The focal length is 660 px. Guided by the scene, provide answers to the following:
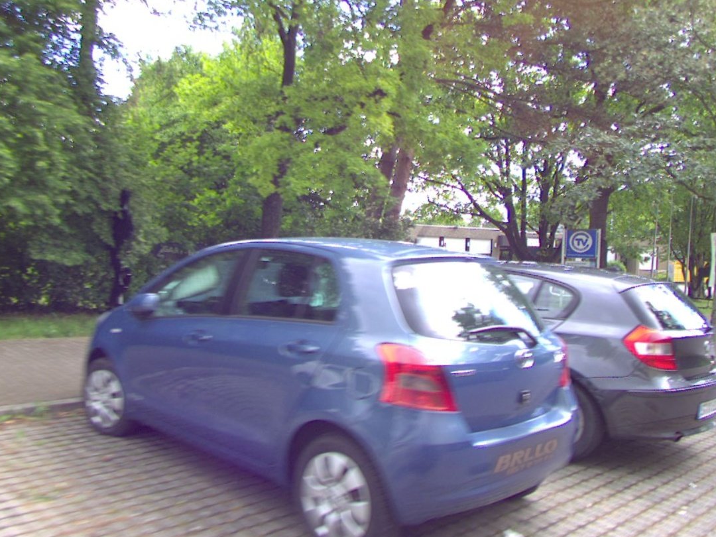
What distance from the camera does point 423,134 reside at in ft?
39.6

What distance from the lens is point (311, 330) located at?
3.36 m

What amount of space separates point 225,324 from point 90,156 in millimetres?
8085

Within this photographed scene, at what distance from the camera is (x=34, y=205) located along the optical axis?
29.3 feet

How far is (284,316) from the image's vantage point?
3.53 meters

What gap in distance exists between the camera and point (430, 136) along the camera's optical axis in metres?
12.6

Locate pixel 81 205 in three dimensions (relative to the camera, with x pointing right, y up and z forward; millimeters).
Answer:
(-4577, 1009, 10450)

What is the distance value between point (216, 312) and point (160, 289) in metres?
0.72

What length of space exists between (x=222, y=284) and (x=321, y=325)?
3.16ft

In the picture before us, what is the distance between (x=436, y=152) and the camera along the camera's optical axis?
12.0m

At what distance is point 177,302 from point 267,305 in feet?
2.18

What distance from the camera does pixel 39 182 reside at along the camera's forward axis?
31.1ft

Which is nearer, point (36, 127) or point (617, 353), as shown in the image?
point (617, 353)

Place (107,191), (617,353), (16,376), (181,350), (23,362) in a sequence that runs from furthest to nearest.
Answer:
1. (107,191)
2. (23,362)
3. (16,376)
4. (617,353)
5. (181,350)

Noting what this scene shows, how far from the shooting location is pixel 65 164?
31.7ft

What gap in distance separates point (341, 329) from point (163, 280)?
1783 mm

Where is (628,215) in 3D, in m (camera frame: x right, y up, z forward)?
(13.51, 2.55, 35.39)

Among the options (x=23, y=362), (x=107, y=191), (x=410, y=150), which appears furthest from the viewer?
(x=410, y=150)

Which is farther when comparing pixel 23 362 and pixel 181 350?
pixel 23 362

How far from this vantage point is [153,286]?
4.53 metres

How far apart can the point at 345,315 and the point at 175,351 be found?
139 centimetres

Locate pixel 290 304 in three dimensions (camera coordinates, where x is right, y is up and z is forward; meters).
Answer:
(-0.40, -0.21, 3.84)

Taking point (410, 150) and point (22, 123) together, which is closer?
point (22, 123)
